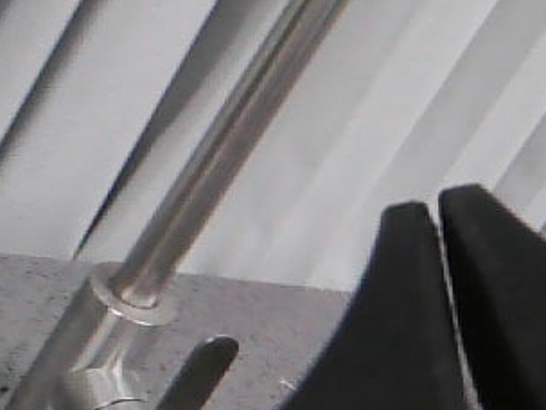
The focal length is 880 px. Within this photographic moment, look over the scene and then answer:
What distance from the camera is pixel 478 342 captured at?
0.09 metres

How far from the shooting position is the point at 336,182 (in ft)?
2.26

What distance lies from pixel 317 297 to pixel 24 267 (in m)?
0.24

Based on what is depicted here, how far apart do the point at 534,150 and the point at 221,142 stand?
508 millimetres

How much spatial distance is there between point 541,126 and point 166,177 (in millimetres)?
357

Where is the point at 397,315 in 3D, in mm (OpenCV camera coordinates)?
(12, 11, 89)

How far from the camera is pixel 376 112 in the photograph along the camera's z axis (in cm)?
66.9

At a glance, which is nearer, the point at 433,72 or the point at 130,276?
the point at 130,276

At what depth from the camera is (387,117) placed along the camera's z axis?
2.234 feet

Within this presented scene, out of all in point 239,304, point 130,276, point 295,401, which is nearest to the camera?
point 295,401

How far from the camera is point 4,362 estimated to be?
1.531 ft

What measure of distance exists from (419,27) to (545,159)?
253 millimetres

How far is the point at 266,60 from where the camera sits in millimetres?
362

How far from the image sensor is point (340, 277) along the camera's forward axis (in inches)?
28.97

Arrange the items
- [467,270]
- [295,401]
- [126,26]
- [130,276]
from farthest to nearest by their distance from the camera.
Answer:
1. [126,26]
2. [130,276]
3. [467,270]
4. [295,401]

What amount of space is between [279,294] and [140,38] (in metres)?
0.25

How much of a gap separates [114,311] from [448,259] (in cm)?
28.9

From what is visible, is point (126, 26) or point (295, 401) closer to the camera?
point (295, 401)

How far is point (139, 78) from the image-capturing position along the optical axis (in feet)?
1.77

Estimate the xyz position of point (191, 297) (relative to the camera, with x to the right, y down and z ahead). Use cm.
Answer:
(-5.5, 6.2, 62.7)

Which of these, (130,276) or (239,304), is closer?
(130,276)

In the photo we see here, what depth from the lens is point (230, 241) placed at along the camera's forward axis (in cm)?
68.5

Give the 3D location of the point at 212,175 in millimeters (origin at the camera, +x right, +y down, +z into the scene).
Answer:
(-25, -12, 374)
